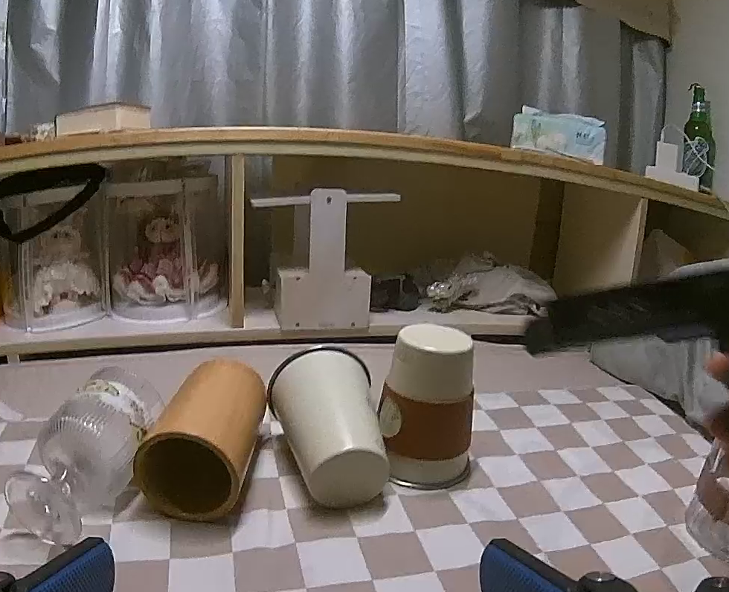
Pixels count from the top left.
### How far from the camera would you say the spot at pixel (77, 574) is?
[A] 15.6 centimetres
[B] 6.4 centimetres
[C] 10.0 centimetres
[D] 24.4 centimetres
C

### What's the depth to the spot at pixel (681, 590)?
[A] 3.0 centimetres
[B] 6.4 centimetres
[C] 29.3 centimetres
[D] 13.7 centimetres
C

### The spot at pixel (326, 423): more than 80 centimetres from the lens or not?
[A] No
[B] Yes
A

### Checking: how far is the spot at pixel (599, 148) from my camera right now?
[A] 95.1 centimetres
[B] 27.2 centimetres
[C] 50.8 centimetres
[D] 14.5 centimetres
A

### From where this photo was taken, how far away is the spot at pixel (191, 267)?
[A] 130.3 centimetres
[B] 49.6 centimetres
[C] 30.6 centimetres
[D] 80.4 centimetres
D

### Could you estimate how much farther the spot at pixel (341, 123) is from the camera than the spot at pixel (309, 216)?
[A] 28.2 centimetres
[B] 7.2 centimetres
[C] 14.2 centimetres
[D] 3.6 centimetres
A

